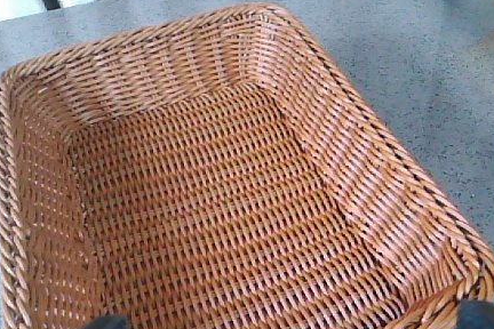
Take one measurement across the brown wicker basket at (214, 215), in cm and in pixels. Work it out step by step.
Physical span: about 24.1 cm
Edges: (2, 297), (392, 132)
Span in pixels = sqrt((392 - 2)^2 + (297 - 132)^2) = 423 px
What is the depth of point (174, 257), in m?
0.372
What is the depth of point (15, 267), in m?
0.305
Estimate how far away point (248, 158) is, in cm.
43.2
